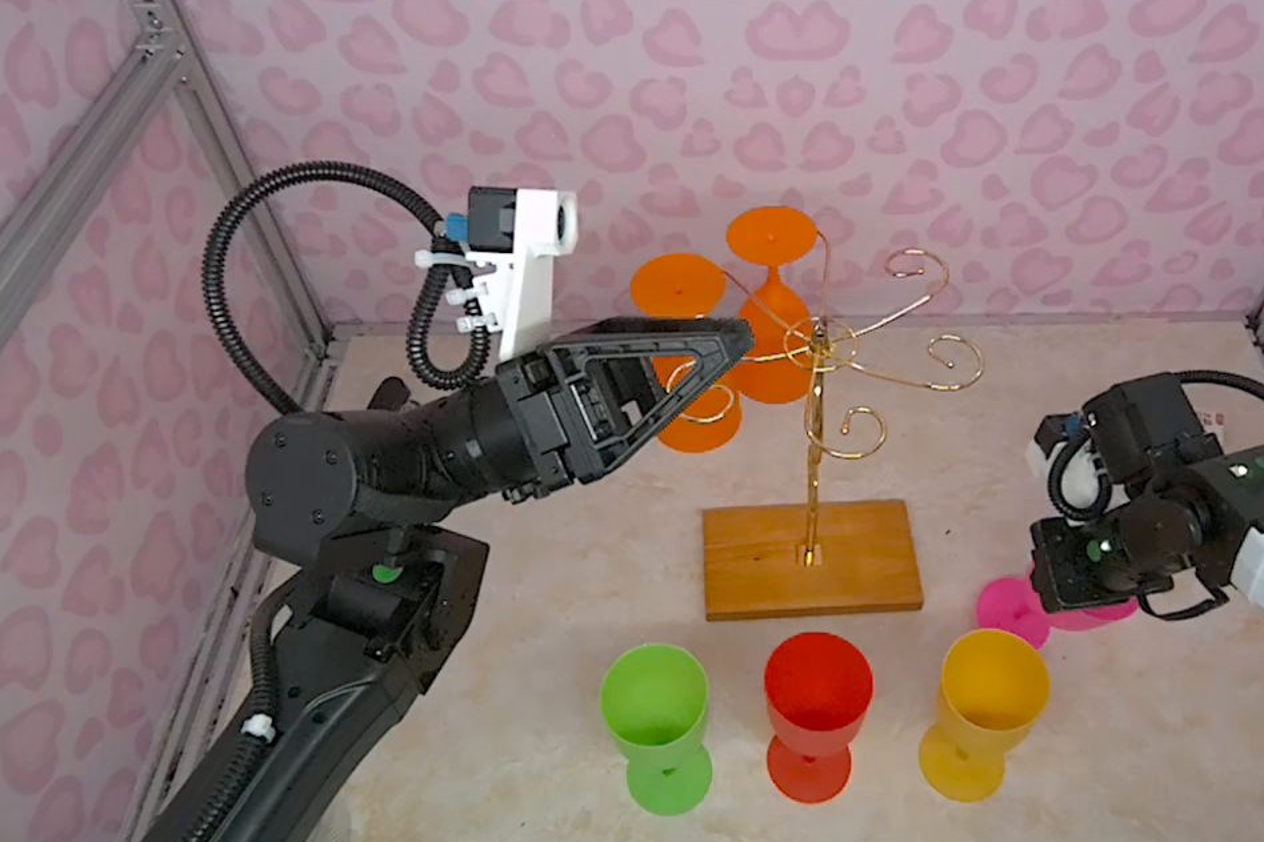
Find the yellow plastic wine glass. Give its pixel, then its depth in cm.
(994, 690), 80.9 cm
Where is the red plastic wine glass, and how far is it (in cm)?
(820, 686), 78.3 cm
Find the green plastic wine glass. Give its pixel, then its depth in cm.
(655, 700), 81.2 cm
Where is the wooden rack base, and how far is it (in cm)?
(867, 548), 100.4 cm
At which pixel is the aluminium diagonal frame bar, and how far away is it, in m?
(142, 63), 0.900 m
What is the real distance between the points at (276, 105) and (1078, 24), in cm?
81.0
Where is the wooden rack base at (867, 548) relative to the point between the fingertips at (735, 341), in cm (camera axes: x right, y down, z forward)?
13.0, 17.2, 52.1
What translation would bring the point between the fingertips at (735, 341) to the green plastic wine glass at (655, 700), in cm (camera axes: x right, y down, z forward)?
-6.7, 26.9, 32.9
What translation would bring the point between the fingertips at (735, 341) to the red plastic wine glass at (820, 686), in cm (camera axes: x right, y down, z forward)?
6.5, 25.0, 30.0
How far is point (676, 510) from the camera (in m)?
1.06
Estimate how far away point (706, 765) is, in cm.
88.5
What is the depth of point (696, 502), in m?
1.07
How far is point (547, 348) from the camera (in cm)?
44.5
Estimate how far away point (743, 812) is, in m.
0.86
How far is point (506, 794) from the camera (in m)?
0.87
